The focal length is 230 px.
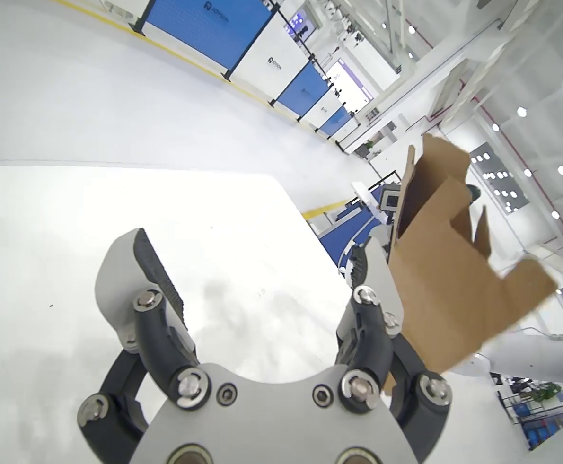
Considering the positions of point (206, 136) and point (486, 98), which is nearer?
point (206, 136)

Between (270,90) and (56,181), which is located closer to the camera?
(56,181)

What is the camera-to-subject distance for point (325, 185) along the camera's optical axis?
4021mm

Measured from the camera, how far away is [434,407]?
63 millimetres

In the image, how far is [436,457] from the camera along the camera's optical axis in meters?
2.076

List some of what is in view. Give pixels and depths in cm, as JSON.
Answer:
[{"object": "carton", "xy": [442, 284], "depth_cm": 15.8}]

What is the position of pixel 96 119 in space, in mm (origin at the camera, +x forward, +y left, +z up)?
(1238, 1079, 661)

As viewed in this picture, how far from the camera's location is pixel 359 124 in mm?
6058

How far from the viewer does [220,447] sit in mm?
49

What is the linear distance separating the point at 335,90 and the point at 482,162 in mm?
4261

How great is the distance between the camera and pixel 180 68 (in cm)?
239.7

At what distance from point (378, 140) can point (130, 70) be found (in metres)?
6.547

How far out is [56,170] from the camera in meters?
0.288

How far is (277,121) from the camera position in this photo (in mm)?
4075

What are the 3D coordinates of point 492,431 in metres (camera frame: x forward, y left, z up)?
(3.545, -3.763, -3.534)

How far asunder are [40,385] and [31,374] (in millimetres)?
13

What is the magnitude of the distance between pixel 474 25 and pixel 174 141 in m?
5.824

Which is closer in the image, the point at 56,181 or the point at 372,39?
the point at 56,181
